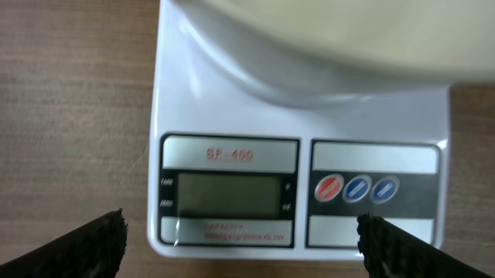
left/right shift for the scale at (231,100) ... Left by 7mm
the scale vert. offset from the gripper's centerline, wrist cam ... Up by 35mm
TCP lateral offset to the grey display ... Left by 9mm
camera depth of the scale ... 123mm
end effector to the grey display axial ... 28mm
